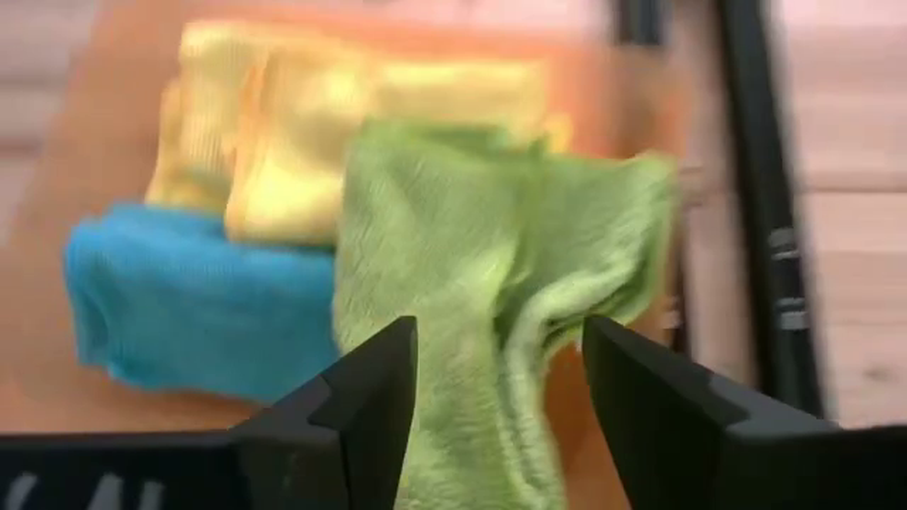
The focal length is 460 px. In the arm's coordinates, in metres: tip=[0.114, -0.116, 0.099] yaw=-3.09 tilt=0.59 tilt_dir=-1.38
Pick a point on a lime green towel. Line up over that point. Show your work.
Lime green towel: at (482, 255)
Going straight down, the gripper lands at: (506, 342)
Offset right in the picture ≈ -0.008 m
Offset up in the picture ≈ 0.027 m
Picture right, in the arm's axes = (cos(yaw), sin(yaw)) = (cos(-3.09), sin(-3.09)) = (-0.999, -0.052)
Picture up, in the arm's axes = (-sin(yaw), cos(yaw)) = (0.052, -0.999)
Move = offset right * picture right + offset up * picture up = -0.008 * (-0.999, -0.052) + 0.027 * (0.052, -0.999) = (0.009, -0.027) m
Target = tip + move = (0.114, -0.116) + (0.009, -0.027) = (0.123, -0.143) m
Length of the move = sqrt(0.009^2 + (-0.027)^2) = 0.028 m
Lined up to begin with (within 0.02 m)? 0.028 >= 0.02, so no
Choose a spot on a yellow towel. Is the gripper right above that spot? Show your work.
Yellow towel: at (284, 128)
Going straight down, the gripper lands at: (506, 342)
Offset right in the picture ≈ -0.090 m
Offset up in the picture ≈ 0.087 m
Picture right, in the arm's axes = (cos(yaw), sin(yaw)) = (cos(-3.09), sin(-3.09)) = (-0.999, -0.052)
Picture up, in the arm's axes = (-sin(yaw), cos(yaw)) = (0.052, -0.999)
Move = offset right * picture right + offset up * picture up = -0.090 * (-0.999, -0.052) + 0.087 * (0.052, -0.999) = (0.094, -0.082) m
Target = tip + move = (0.114, -0.116) + (0.094, -0.082) = (0.208, -0.198) m
Length of the move = sqrt(0.094^2 + (-0.082)^2) = 0.125 m
Lined up (within 0.02 m)? 0.125 >= 0.02, so no
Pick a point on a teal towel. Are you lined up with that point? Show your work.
Teal towel: at (170, 298)
Going straight down, the gripper lands at: (506, 342)
Offset right in the picture ≈ -0.134 m
Offset up in the picture ≈ 0.018 m
Picture right, in the arm's axes = (cos(yaw), sin(yaw)) = (cos(-3.09), sin(-3.09)) = (-0.999, -0.052)
Picture up, in the arm's axes = (-sin(yaw), cos(yaw)) = (0.052, -0.999)
Move = offset right * picture right + offset up * picture up = -0.134 * (-0.999, -0.052) + 0.018 * (0.052, -0.999) = (0.135, -0.011) m
Target = tip + move = (0.114, -0.116) + (0.135, -0.011) = (0.249, -0.127) m
Length of the move = sqrt(0.135^2 + (-0.011)^2) = 0.135 m
Lined up (within 0.02 m)? 0.135 >= 0.02, so no
